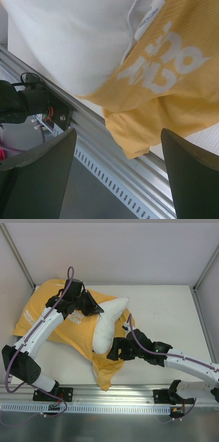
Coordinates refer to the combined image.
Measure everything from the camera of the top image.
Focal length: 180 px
distance from fingertips to the aluminium rail at (109, 150)? Don't use digits.
nine inches

